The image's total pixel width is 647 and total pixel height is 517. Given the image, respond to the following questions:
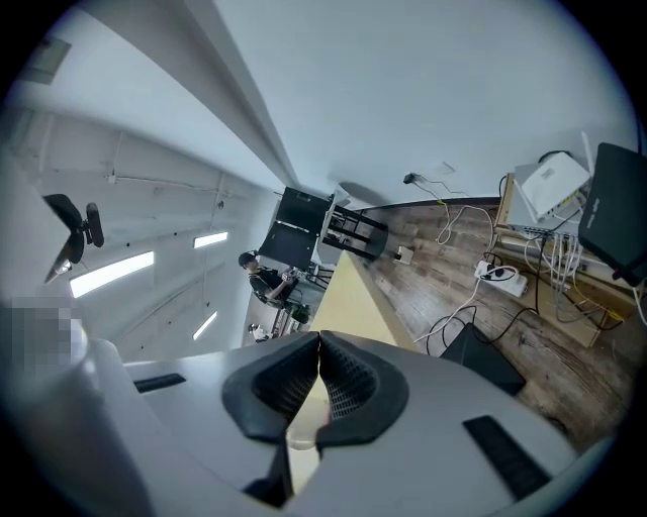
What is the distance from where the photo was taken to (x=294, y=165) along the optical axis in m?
1.544

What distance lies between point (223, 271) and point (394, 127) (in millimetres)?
5768

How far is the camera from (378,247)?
1800 mm

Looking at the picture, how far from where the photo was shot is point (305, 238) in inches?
57.63

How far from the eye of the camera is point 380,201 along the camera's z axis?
1.699 meters

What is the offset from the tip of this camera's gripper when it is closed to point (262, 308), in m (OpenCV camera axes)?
(-2.104, 1.897, 5.000)

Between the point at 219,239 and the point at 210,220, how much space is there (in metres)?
0.560

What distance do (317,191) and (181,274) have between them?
142.24 inches

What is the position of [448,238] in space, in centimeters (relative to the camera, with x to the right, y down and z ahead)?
(84.3, -10.3, 83.8)

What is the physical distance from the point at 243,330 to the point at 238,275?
2383 mm

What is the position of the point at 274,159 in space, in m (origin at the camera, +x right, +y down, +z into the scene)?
(-0.488, -0.998, 1.409)

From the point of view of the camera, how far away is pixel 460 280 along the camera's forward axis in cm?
67.7

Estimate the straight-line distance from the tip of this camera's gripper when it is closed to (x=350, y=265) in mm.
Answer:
307

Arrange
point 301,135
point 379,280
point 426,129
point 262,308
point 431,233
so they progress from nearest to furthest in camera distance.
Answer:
point 426,129, point 301,135, point 431,233, point 379,280, point 262,308

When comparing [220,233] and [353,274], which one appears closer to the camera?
[353,274]

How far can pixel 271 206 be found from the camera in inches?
174.16

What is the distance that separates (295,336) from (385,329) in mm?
131

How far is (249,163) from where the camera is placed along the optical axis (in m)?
1.382

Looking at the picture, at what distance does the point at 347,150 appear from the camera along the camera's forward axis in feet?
2.805

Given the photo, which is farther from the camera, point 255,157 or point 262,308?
point 262,308

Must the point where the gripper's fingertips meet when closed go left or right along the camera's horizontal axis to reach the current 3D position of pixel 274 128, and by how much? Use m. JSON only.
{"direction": "left", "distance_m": 0.302}

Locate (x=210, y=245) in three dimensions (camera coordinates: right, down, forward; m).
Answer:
(-3.092, -0.236, 3.734)

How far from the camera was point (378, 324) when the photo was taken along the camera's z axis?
192mm

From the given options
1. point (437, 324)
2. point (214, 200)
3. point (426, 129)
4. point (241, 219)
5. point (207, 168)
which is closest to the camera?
point (426, 129)

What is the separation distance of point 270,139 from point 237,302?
18.372ft

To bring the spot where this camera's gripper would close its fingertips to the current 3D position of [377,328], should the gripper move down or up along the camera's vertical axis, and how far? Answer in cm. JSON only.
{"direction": "down", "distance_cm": 4.9}
